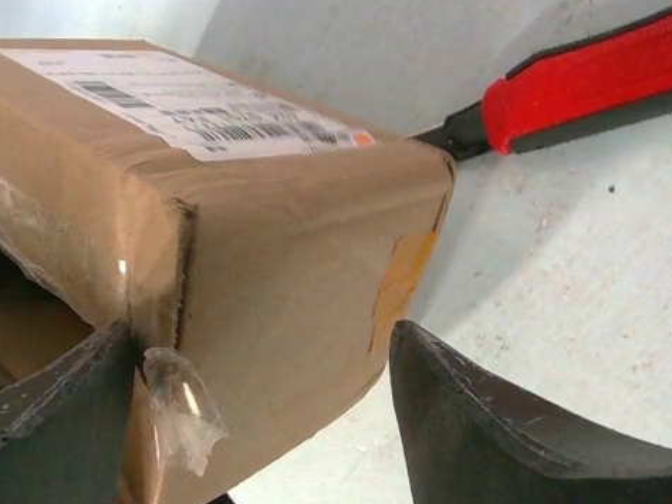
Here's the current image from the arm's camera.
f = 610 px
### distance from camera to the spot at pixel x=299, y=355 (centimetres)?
17.2 cm

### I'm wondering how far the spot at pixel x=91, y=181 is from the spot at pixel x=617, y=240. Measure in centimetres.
17.9 cm

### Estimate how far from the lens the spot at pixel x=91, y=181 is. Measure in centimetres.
13.4 cm

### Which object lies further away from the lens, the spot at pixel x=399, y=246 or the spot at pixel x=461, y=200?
the spot at pixel x=461, y=200

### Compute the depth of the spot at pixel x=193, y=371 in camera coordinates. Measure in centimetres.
13.1 cm

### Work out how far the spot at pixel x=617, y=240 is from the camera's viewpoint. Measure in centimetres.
22.6 cm

